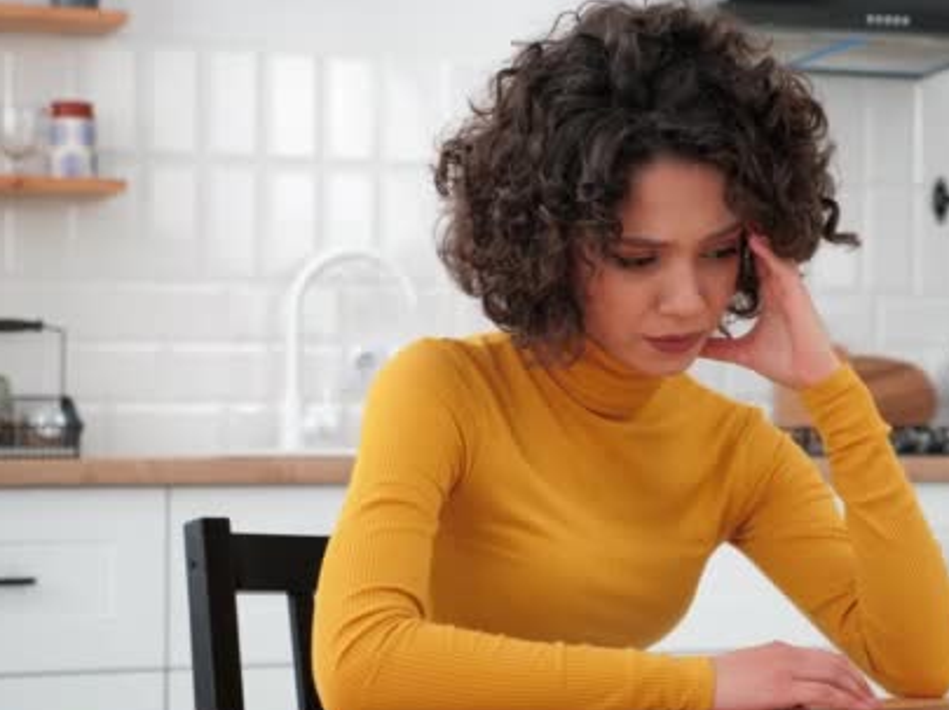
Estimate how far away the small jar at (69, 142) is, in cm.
353.5
